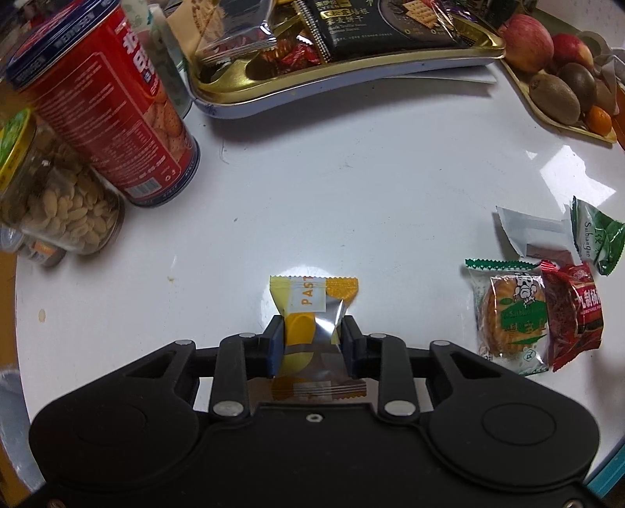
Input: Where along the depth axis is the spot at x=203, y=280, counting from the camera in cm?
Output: 18.1 cm
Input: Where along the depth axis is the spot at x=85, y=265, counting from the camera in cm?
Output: 18.7 cm
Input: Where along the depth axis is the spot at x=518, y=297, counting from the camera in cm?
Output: 14.7 cm
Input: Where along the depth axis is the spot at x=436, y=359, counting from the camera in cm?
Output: 8.5 cm
